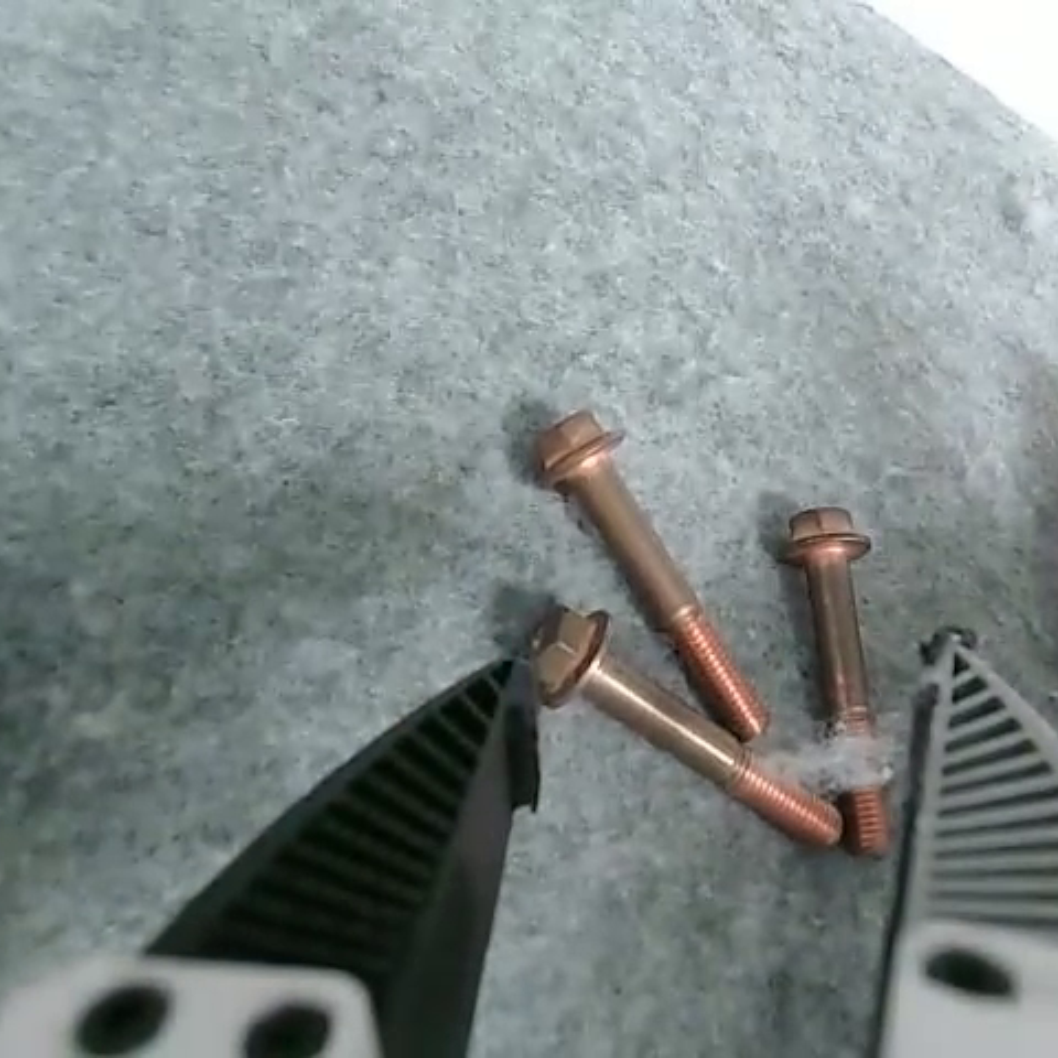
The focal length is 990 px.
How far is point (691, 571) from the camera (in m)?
0.23
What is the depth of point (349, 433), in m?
0.20
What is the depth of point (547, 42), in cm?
29.9
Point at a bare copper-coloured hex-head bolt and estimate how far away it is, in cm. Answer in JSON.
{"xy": [571, 450], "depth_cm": 21.3}
